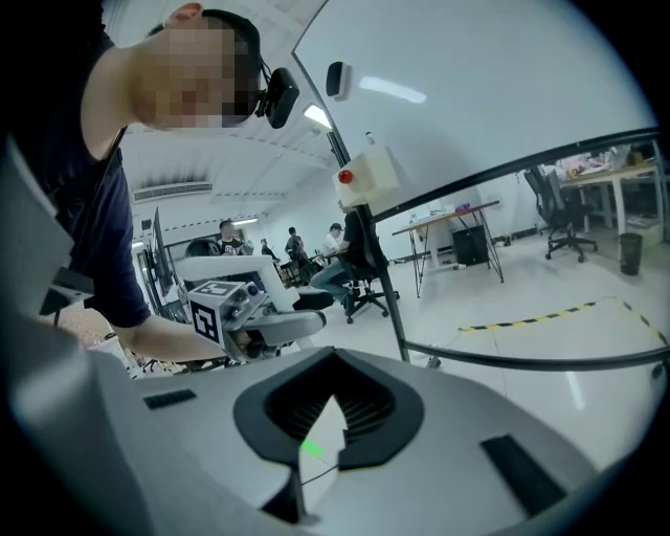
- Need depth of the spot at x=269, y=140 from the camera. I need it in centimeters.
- approximately 218.9 cm
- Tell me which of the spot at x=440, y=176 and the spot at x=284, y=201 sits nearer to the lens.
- the spot at x=440, y=176
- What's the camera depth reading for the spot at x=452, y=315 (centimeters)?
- approximately 104.7 cm
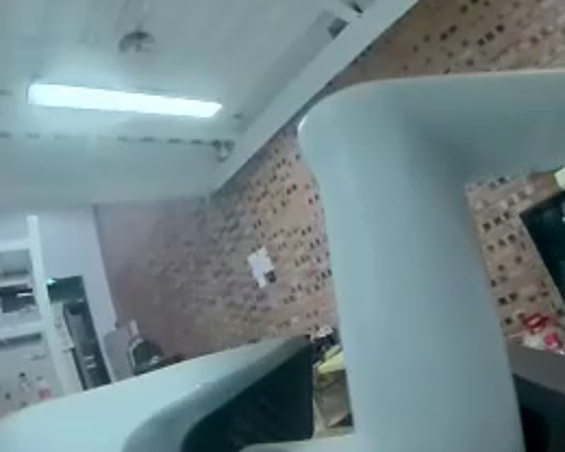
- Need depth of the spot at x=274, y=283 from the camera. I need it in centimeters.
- approximately 298.6 cm
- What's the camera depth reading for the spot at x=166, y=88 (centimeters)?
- approximately 242.3 cm
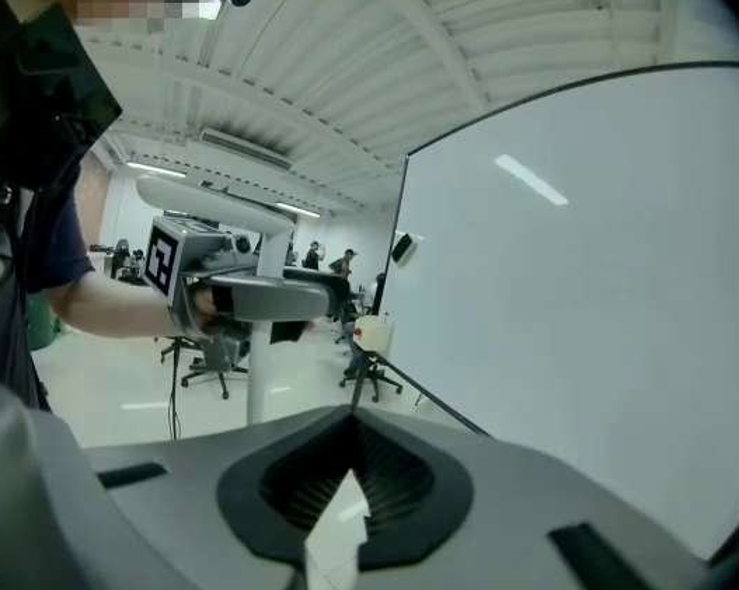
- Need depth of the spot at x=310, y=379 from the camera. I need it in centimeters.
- approximately 206.7 cm
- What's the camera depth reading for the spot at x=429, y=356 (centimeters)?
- approximately 62.6 cm
